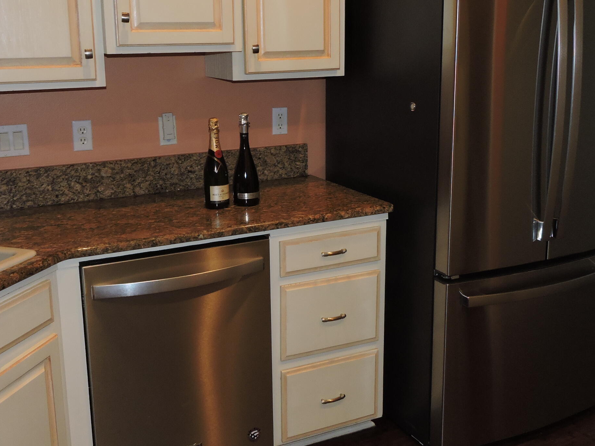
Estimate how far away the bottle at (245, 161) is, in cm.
242.6
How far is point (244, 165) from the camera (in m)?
2.38
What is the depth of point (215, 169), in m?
2.35
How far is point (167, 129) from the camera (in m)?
2.65
